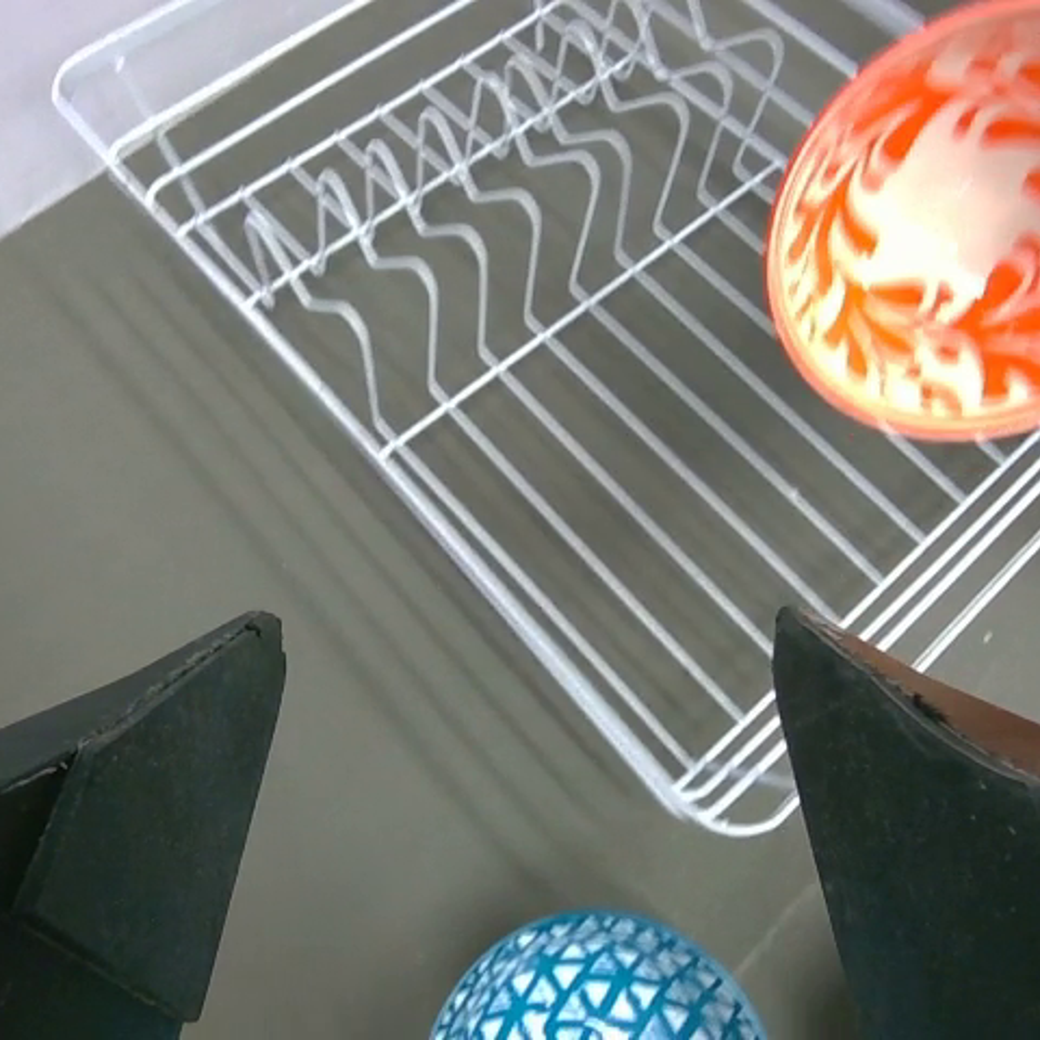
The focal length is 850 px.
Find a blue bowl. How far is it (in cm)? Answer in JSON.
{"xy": [594, 993], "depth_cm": 30.8}
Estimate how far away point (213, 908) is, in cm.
11.8
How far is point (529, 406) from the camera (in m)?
0.417
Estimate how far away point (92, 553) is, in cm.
39.3
